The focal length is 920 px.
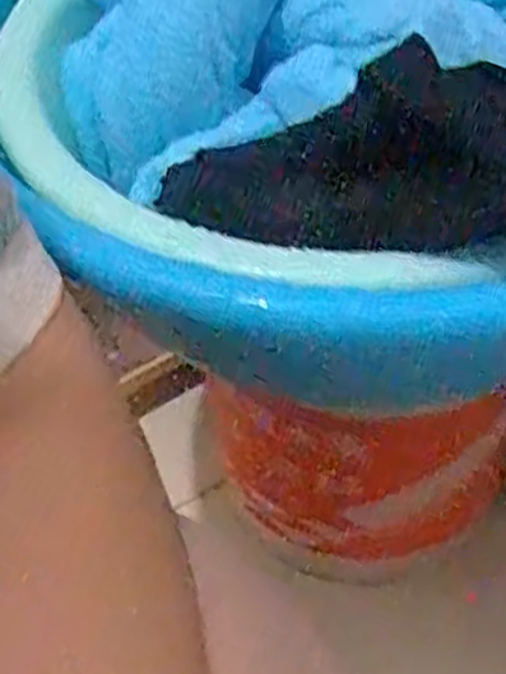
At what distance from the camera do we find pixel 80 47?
21.25 inches

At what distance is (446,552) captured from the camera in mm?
783

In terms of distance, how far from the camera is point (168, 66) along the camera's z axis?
526mm

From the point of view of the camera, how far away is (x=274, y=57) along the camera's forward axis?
1.628 feet

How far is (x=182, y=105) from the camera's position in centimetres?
52.9

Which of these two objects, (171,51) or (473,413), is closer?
(171,51)

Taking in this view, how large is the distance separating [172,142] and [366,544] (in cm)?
41.7

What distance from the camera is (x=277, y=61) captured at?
49.1 cm

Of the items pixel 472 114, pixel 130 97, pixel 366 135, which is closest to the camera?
pixel 472 114

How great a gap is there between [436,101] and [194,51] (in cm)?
15.3

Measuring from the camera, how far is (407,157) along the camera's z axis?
0.475 metres

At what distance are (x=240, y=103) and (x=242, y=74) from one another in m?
0.016

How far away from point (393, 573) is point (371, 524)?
46 mm

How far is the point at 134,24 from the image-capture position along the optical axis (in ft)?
1.717

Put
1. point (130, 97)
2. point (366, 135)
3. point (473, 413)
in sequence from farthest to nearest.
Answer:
point (473, 413)
point (130, 97)
point (366, 135)

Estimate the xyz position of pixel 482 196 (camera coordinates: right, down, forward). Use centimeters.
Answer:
(11.7, -7.1, 46.4)

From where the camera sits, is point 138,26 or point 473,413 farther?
point 473,413

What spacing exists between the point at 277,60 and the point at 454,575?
482 millimetres

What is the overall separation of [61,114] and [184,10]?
107 millimetres

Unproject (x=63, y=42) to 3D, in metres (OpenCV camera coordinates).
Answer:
(-0.111, -0.173, 0.545)

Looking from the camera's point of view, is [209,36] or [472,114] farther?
[209,36]

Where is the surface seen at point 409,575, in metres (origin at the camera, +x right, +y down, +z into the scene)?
(0.135, 0.205, 0.789)

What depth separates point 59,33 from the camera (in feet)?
1.786
